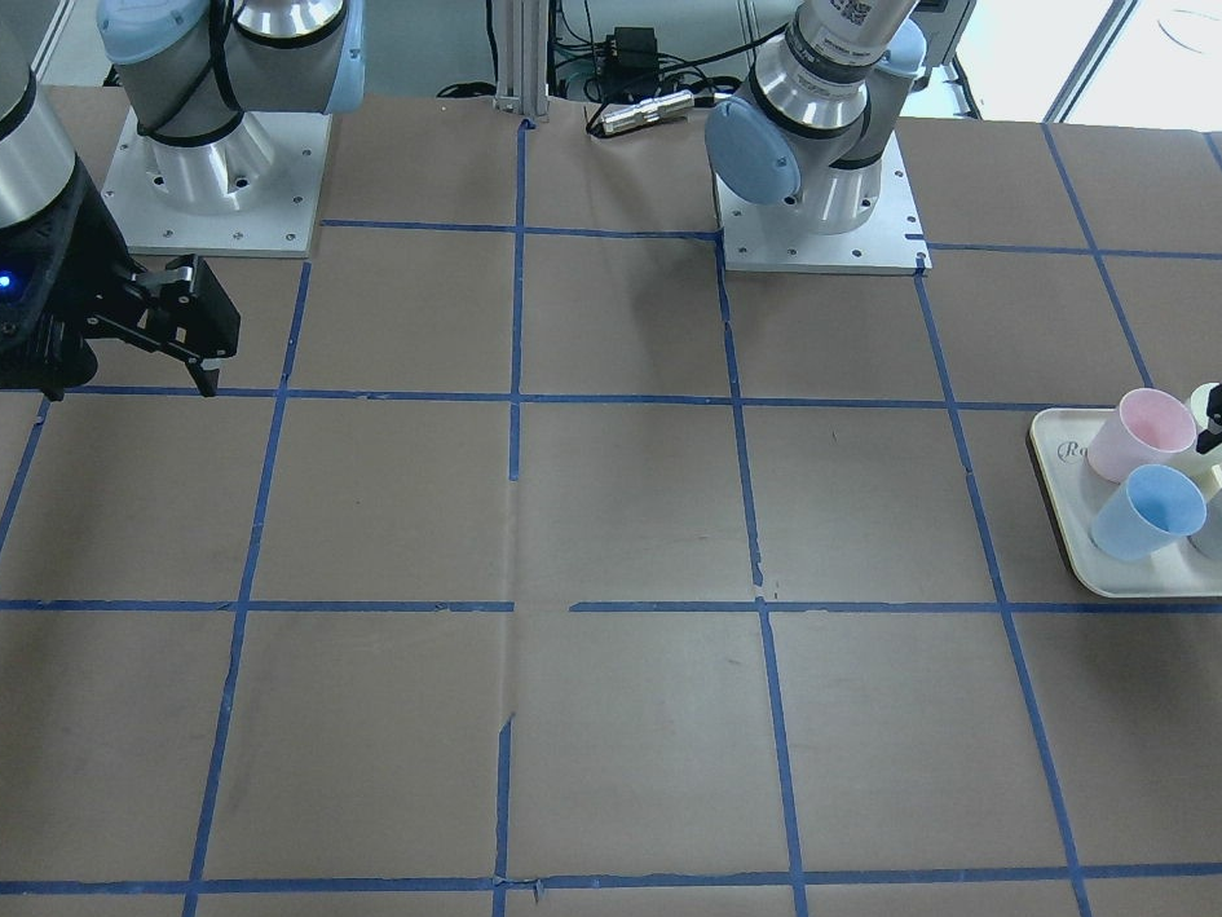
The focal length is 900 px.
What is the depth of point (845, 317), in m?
1.047
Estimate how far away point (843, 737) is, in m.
0.805
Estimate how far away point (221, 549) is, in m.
0.867
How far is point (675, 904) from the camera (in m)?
0.731
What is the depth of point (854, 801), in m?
0.779
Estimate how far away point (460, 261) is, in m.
1.059
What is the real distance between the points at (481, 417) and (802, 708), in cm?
43.2
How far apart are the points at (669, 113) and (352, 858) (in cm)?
96.3
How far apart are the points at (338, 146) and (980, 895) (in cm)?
108.1
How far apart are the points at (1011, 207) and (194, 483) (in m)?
1.030
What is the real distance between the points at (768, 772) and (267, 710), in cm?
44.5
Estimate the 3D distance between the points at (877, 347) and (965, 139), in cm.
40.0
